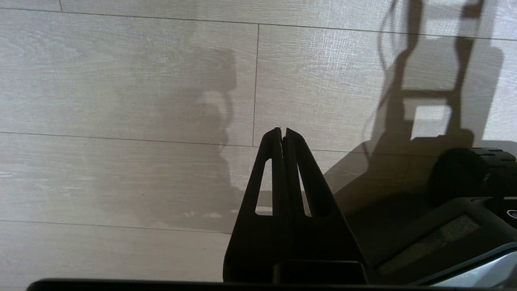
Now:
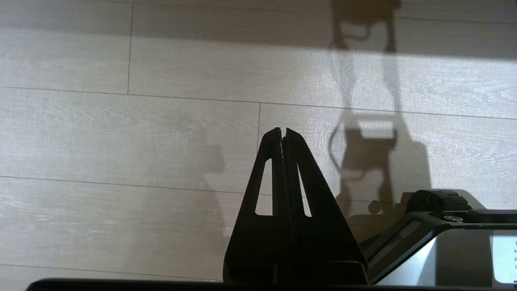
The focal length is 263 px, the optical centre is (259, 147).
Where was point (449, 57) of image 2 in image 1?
out of view
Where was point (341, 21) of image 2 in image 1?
out of view
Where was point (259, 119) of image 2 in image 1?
[258, 48]
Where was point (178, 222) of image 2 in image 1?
[164, 177]
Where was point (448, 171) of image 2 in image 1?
[502, 119]
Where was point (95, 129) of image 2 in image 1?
[31, 66]
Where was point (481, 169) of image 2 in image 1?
out of view
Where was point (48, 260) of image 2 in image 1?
[28, 215]
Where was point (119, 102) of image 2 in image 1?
[53, 24]
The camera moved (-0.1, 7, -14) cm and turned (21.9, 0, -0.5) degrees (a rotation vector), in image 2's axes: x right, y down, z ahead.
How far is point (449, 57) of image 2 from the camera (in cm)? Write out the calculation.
Match in image 1: out of view, so can't triangulate
Depth by eye ≈ 54.9 cm
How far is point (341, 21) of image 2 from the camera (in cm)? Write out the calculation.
Match in image 1: out of view, so can't triangulate
Depth by eye ≈ 55.2 cm
